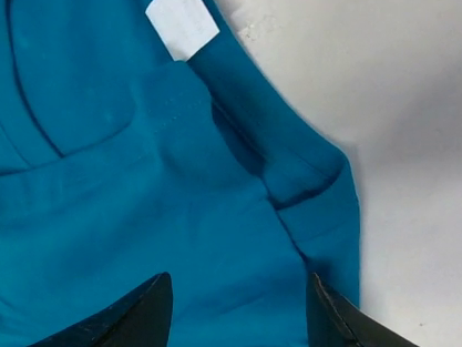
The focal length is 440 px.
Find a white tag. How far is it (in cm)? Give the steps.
Location: (183, 22)
Edges: (156, 31), (203, 3)
Apparent size = √((203 − 156)² + (31 − 3)²) = 55 px
Physical size ≈ 2.2 cm
Distance = focal length × physical size ÷ apparent size = 440 × 2.2 ÷ 55 = 17.6 cm
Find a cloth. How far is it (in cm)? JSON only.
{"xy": [70, 164], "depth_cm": 19.9}
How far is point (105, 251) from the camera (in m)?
0.22
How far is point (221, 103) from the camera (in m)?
0.18
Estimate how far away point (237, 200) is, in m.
0.20
